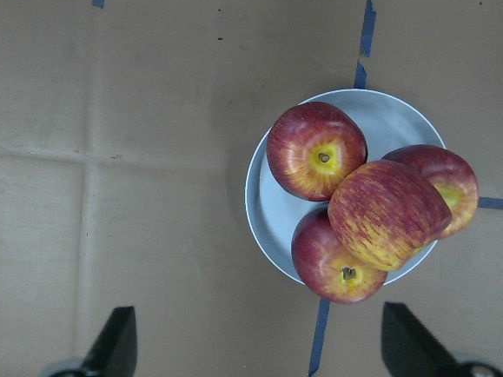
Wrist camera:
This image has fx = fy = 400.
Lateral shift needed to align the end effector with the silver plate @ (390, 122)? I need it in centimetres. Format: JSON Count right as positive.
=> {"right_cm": 13}
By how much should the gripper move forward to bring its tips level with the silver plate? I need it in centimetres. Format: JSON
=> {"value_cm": 20}
